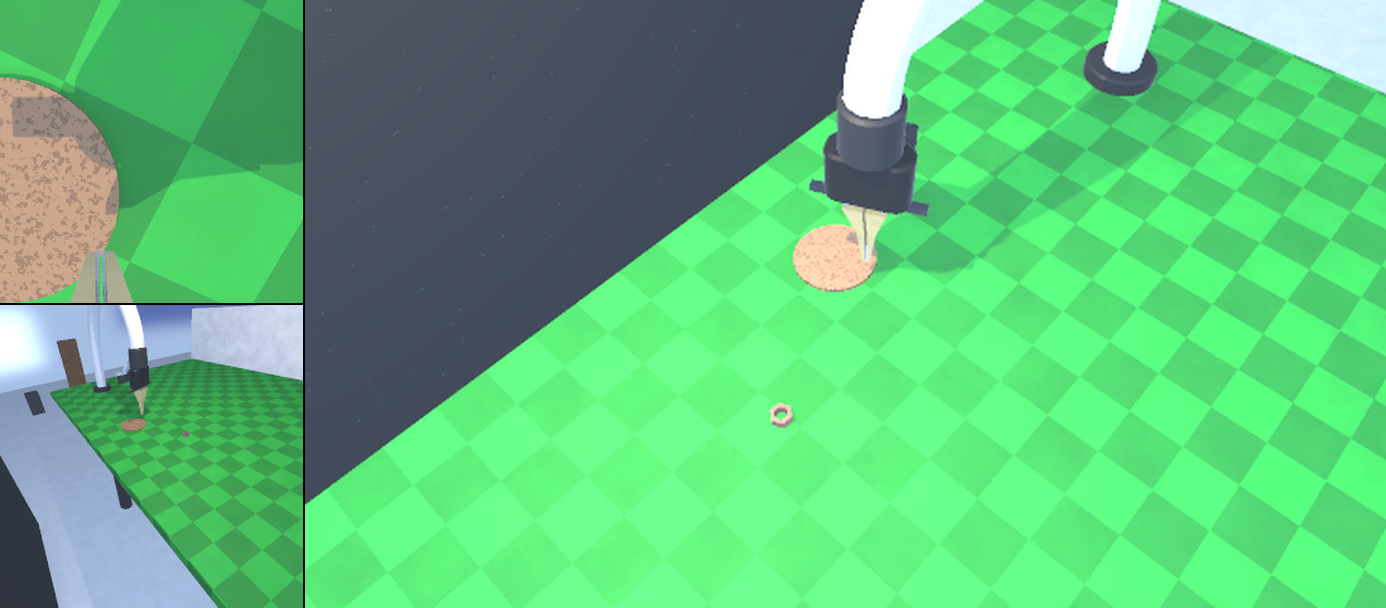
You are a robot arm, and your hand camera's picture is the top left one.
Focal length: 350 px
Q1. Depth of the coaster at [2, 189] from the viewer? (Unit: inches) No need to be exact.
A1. 5 inches

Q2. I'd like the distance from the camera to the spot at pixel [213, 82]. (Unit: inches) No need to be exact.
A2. 5 inches

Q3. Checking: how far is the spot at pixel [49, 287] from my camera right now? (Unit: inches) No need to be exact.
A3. 5 inches

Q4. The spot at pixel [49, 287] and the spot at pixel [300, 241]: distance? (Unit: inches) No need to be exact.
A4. 4 inches

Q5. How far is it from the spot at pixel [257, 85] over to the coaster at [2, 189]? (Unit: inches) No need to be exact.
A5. 4 inches

